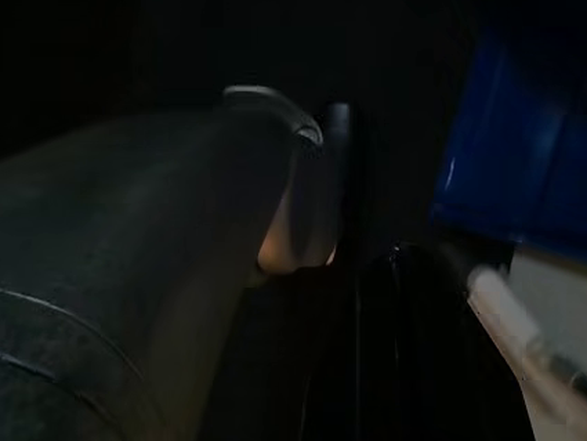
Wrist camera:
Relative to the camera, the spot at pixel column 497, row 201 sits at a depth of 571 mm.
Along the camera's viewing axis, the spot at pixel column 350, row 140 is 601 mm out.
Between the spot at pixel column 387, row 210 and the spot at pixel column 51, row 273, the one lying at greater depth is the spot at pixel column 387, row 210.
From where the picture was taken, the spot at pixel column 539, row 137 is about 555 mm away.
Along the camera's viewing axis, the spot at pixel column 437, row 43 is 595 mm out.
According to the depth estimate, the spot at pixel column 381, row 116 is 623 mm from the camera.
